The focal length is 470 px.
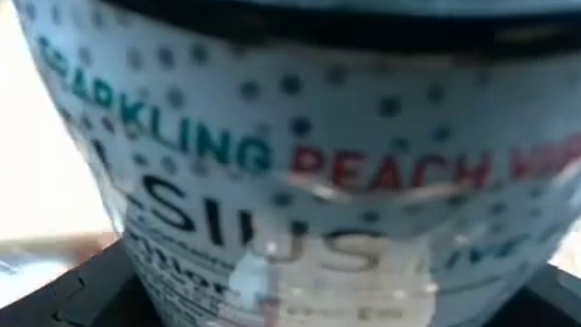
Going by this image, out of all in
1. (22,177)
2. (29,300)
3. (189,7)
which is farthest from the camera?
(22,177)

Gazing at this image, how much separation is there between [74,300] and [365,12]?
2.14 inches

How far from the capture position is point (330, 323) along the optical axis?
6.1 cm

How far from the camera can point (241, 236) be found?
0.05 m

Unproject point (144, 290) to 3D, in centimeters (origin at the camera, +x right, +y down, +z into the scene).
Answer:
(-2.5, 2.1, 7.8)

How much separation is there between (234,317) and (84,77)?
37 mm

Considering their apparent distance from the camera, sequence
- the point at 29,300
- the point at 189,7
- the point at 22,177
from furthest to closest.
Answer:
the point at 22,177
the point at 29,300
the point at 189,7

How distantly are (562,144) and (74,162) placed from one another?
389 millimetres

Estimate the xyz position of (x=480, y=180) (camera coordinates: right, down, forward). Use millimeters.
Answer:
(18, 2, 46)

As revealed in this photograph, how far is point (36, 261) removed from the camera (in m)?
0.20

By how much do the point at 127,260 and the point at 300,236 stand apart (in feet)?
0.13

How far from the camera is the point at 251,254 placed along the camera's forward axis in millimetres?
53

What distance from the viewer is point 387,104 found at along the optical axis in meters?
0.04

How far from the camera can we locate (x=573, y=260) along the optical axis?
0.34 metres

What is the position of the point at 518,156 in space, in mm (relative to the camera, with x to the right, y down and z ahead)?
(21, -1, 45)

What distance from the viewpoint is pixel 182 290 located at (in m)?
0.06

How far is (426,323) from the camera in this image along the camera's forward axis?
0.06 metres

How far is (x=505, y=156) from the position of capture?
45 mm

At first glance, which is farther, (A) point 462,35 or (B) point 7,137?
(B) point 7,137

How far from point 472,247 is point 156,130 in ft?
0.12

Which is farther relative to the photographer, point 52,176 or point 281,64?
point 52,176

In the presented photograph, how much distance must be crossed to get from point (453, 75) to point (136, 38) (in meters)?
0.03
